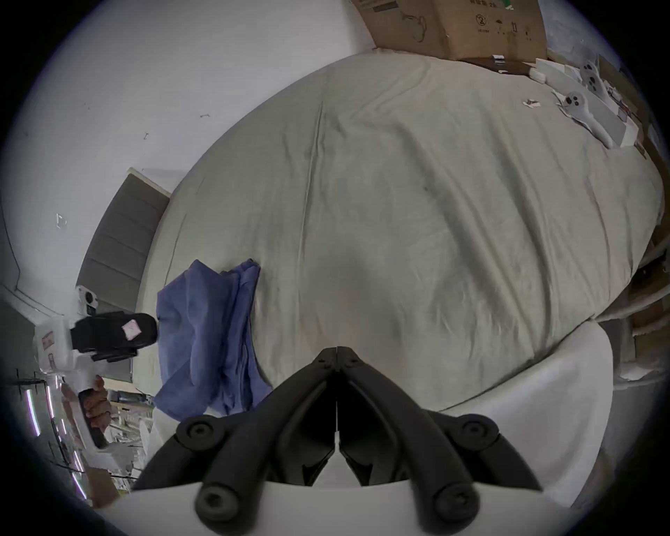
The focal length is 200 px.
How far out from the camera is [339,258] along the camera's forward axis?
0.611 ft

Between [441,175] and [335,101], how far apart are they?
341mm

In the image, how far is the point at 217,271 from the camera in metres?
0.279

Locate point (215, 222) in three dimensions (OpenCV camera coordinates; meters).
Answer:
(-0.242, -0.094, 0.349)

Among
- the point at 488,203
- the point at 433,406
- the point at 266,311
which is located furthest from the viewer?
the point at 266,311

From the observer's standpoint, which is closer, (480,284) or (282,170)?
(480,284)

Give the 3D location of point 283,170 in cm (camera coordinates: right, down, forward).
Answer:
(-8.6, -16.2, 29.6)

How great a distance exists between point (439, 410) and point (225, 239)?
35.8cm

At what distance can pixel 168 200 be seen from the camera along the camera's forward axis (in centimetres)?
93.4

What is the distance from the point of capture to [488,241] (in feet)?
0.422

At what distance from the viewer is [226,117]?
73.6 centimetres

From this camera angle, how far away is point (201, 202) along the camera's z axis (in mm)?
453

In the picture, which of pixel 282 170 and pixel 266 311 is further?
pixel 282 170

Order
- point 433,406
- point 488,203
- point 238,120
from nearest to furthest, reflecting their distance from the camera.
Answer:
point 433,406
point 488,203
point 238,120

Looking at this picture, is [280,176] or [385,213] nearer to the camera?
[385,213]

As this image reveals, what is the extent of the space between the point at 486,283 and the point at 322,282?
0.462ft

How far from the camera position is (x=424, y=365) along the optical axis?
0.123 metres

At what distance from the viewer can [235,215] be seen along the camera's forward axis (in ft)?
1.031

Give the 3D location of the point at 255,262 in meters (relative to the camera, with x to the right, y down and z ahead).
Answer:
(-0.102, -0.008, 0.241)

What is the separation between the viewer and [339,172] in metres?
0.232

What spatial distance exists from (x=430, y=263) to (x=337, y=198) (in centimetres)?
12.7

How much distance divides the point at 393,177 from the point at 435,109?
165 millimetres

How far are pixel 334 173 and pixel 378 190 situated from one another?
2.84 inches
